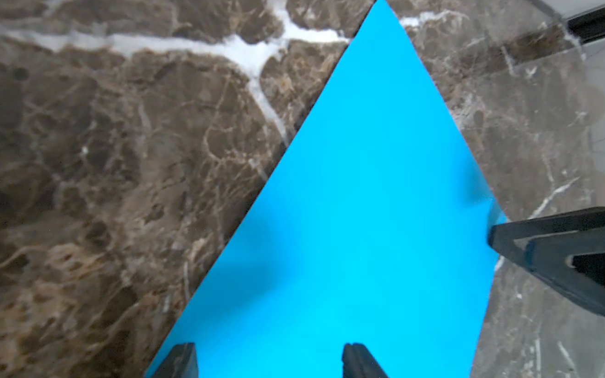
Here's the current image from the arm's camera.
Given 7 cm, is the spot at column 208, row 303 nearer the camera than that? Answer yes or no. no
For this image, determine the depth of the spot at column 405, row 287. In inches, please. 6.8
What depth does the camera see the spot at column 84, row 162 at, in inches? 3.1
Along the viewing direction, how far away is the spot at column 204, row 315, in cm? 10.0
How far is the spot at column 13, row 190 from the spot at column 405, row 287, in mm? 169
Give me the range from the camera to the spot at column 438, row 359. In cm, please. 19.0
